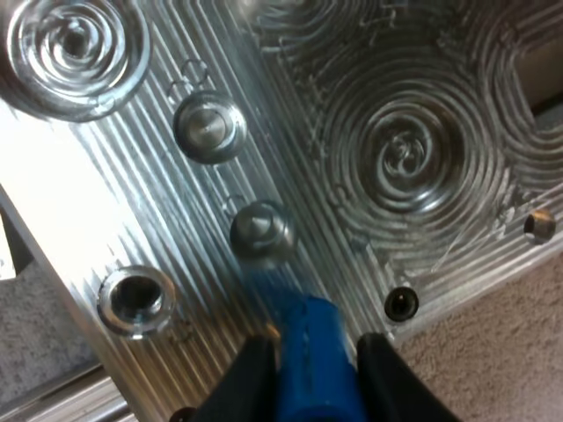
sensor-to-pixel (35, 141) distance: 0.128m
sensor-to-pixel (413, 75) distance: 0.143m
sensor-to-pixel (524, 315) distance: 0.231m
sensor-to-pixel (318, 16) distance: 0.135m
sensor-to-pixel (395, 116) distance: 0.144m
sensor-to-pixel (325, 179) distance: 0.143m
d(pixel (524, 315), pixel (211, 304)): 0.152m
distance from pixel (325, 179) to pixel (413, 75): 0.036m
